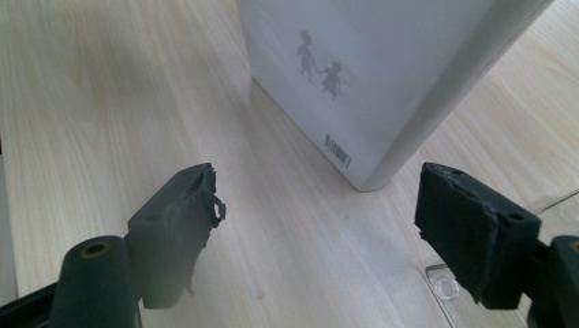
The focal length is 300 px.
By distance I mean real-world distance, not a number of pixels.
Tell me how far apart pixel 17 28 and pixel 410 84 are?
1.260 feet

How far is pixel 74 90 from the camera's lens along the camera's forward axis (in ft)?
0.89

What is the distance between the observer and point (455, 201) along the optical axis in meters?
0.08

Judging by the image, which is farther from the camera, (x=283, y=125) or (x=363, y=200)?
(x=283, y=125)

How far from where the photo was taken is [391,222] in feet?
0.75

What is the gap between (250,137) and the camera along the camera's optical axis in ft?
0.84

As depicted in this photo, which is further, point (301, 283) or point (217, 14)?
point (217, 14)

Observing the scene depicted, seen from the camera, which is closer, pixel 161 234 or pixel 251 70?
pixel 161 234

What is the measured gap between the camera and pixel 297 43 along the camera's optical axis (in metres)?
0.18

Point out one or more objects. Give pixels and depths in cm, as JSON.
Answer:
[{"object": "barcode", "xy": [337, 151], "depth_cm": 22.1}]

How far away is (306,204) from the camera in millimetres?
233

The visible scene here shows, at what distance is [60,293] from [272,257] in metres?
0.17

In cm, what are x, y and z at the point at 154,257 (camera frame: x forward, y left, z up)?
(6.6, 3.0, -2.1)

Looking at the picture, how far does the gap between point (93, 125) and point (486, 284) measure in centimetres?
29.5

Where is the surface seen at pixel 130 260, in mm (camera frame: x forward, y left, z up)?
(66, 35, -22)

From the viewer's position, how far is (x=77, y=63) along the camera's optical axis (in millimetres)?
284

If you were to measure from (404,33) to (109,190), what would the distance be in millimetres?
234

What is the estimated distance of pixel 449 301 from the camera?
0.675 feet
